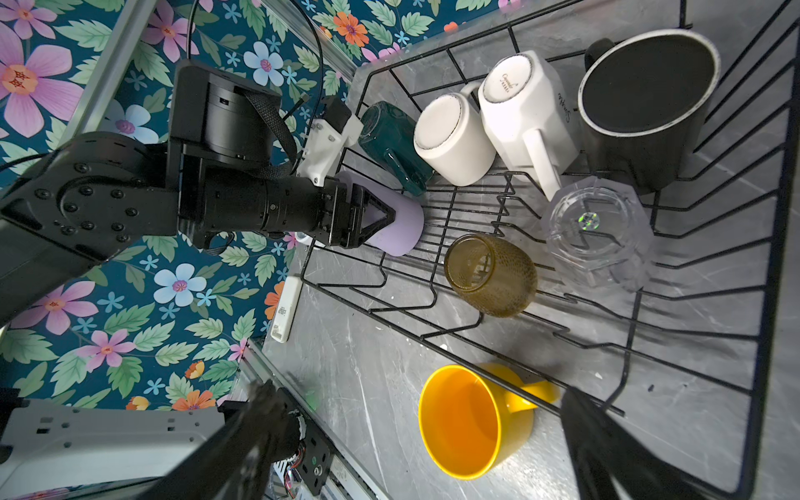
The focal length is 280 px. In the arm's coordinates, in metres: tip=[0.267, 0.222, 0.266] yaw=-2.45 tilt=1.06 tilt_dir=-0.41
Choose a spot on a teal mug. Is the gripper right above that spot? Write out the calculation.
Teal mug: pixel (390, 138)
Spot straight below the gripper: (578, 384)
Error right in the picture ≈ -0.139 m
Error up in the picture ≈ 0.280 m
Picture right, in the arm's axes = (cos(yaw), sin(yaw)) = (cos(-2.45), sin(-2.45)) = (-0.770, -0.638)
Picture up, in the arm's axes = (-sin(yaw), cos(yaw)) = (0.638, -0.770)
Move = error right × picture right + error up × picture up = -0.139 × (-0.770, -0.638) + 0.280 × (0.638, -0.770) = (0.286, -0.127) m
New position = tip + move = (0.267, 0.222) + (0.286, -0.127) = (0.553, 0.095) m
Distance to move = √(0.286² + (-0.127)²) = 0.313 m
Lined up (within 0.02 m)? 0.313 ≥ 0.02, so no
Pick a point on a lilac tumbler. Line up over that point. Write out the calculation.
Lilac tumbler: pixel (406, 229)
Spot straight below the gripper: (578, 384)
Error right in the picture ≈ -0.164 m
Error up in the picture ≈ 0.186 m
Picture right, in the arm's axes = (cos(yaw), sin(yaw)) = (cos(-2.45), sin(-2.45)) = (-0.770, -0.638)
Picture up, in the arm's axes = (-sin(yaw), cos(yaw)) = (0.638, -0.770)
Move = error right × picture right + error up × picture up = -0.164 × (-0.770, -0.638) + 0.186 × (0.638, -0.770) = (0.245, -0.039) m
New position = tip + move = (0.267, 0.222) + (0.245, -0.039) = (0.512, 0.183) m
Distance to move = √(0.245² + (-0.039)²) = 0.248 m
Lined up before moving (within 0.02 m)? 0.248 ≥ 0.02, so no
